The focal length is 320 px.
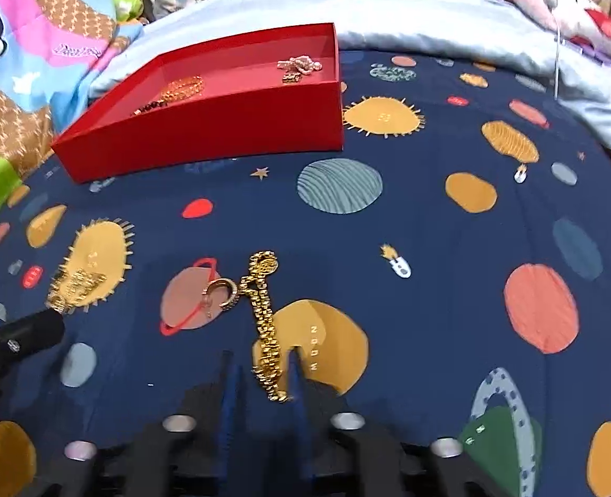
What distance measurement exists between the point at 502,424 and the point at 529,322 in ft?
0.163

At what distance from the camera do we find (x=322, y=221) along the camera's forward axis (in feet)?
0.570

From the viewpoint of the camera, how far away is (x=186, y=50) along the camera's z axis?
1.178 feet

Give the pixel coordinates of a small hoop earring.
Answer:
[220, 293]

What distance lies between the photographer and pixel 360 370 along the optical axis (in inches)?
4.71

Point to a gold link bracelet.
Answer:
(266,327)

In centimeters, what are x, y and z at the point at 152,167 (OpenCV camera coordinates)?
(-11.8, -6.7, 23.2)

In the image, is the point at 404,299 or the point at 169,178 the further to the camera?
the point at 169,178

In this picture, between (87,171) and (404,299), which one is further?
(87,171)

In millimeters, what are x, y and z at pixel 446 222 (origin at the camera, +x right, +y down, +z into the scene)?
(76, -15, 165)

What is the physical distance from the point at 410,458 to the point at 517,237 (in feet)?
0.458

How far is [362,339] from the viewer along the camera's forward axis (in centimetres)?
12.8

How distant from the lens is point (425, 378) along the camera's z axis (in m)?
0.114

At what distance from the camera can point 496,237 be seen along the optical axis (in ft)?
0.509

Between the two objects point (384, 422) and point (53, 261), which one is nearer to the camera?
point (384, 422)

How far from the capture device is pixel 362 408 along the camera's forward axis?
109 millimetres

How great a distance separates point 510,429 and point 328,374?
0.261 feet

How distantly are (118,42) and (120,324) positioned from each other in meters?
0.708

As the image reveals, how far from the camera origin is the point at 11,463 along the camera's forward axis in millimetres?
88
